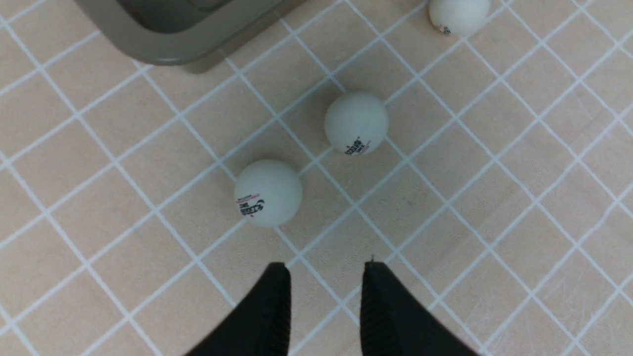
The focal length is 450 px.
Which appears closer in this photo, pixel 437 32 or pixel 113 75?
pixel 113 75

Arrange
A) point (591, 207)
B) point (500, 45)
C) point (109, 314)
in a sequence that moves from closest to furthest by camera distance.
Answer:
1. point (109, 314)
2. point (591, 207)
3. point (500, 45)

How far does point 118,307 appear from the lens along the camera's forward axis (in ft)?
0.835

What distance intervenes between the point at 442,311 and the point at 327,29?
20.3 cm

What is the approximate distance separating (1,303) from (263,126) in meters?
0.179

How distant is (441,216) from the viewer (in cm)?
29.2

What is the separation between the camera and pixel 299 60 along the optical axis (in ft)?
1.001

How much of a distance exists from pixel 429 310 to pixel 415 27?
0.196 meters

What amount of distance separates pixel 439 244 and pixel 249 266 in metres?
0.121

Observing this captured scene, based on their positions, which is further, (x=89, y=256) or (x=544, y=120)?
(x=544, y=120)

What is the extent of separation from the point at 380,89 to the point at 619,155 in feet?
0.583

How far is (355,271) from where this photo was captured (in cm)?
27.6

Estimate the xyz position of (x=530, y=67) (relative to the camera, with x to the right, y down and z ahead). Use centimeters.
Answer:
(15.4, -8.4, 32.6)

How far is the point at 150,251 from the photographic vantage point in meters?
0.264

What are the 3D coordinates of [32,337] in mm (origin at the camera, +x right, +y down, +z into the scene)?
(-157, 84, 245)

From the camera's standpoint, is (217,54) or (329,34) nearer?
(217,54)

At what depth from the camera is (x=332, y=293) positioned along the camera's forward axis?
0.272 metres

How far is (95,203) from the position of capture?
266 mm

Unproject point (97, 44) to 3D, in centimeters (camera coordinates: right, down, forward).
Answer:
(-14.2, -9.0, 28.9)

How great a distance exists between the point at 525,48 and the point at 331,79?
149mm

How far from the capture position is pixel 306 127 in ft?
0.965

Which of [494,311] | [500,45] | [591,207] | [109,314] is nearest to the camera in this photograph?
[109,314]

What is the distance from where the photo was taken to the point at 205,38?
0.206m
